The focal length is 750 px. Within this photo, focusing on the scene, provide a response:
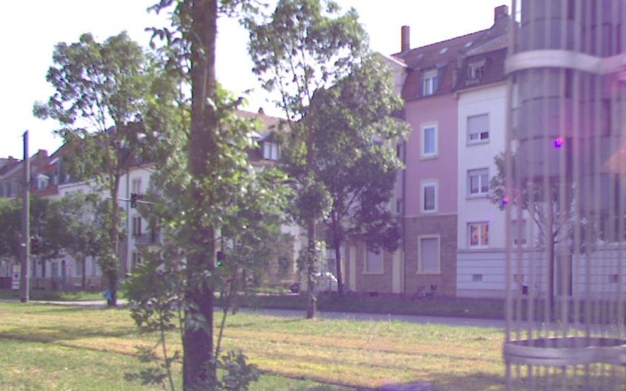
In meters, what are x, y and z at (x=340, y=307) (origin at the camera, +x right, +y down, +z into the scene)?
(1.46, 5.46, 37.61)

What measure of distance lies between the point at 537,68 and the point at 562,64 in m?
0.08

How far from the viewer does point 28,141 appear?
40.2m

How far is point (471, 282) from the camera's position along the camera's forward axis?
4285cm

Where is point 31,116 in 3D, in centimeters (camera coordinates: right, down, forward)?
(-1102, -298, 3262)

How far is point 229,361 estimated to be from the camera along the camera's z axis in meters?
11.3

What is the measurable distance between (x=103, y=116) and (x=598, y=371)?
84.4 feet

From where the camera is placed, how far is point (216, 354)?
41.2ft

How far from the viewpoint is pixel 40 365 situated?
37.0ft

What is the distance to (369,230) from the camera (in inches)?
1580

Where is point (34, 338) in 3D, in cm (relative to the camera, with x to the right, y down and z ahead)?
(-577, 298, 1690)

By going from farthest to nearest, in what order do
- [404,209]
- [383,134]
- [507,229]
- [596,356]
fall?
[404,209] > [383,134] > [596,356] > [507,229]

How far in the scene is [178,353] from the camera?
12778 millimetres

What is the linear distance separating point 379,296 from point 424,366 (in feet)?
127

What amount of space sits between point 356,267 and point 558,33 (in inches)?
1902

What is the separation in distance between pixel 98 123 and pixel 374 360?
22.3 m

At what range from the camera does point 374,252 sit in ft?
133

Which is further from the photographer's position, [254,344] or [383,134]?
[383,134]

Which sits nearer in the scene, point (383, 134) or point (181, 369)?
point (181, 369)

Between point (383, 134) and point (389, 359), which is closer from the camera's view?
point (389, 359)

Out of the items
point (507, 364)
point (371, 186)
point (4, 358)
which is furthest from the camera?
point (371, 186)

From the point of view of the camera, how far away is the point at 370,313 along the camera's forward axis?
3479 centimetres

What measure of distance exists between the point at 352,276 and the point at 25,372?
40578 mm
